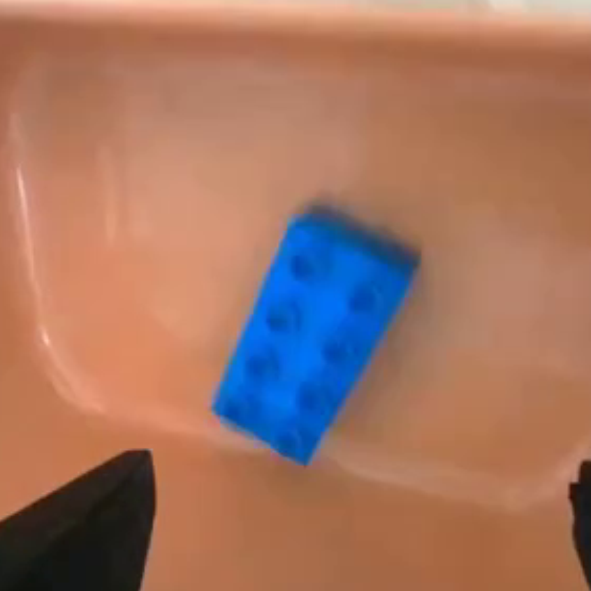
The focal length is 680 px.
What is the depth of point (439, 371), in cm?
17.5
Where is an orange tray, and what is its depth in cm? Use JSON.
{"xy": [244, 229], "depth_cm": 17.8}
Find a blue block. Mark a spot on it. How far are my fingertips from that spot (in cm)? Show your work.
Where the fingertips would meet: at (357, 476), depth ≈ 10.9 cm
Blue block: at (313, 338), depth ≈ 16.3 cm
Ahead = object depth - fingertip depth = 16.3 - 10.9 = 5.4 cm
Right of the fingertips ≈ -0.5 cm
Down from the fingertips ≈ -2.4 cm
Total distance = √(ahead² + right² + down²) = √(5.4² + (-0.5)² + (-2.4)²) = 5.9 cm
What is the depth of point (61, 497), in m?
0.087
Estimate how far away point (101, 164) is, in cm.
18.5
